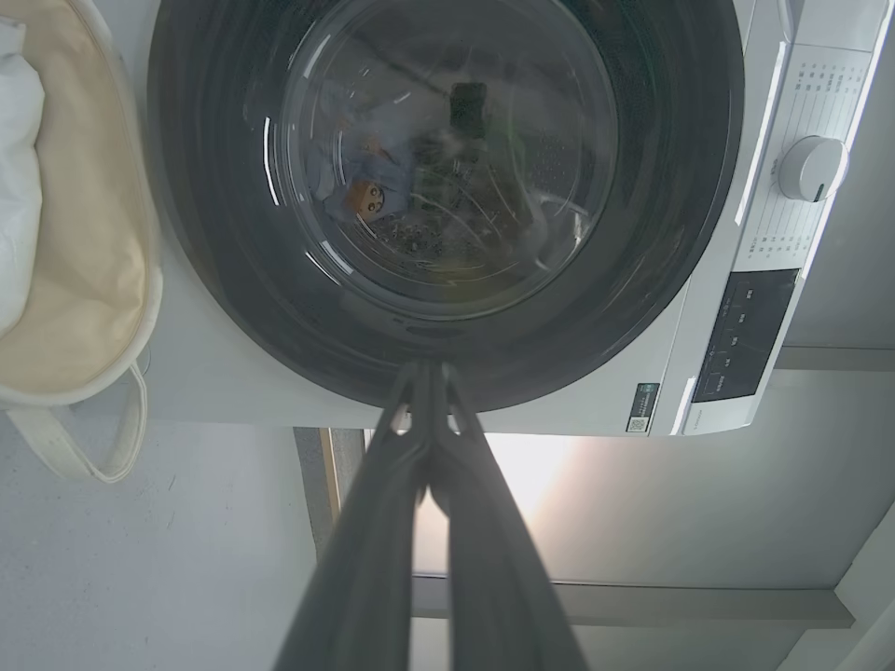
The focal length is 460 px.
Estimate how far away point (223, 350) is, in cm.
53.8
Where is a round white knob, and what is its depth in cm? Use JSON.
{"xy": [812, 171], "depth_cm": 44.1}
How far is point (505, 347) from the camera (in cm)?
46.8
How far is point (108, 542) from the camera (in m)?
0.68
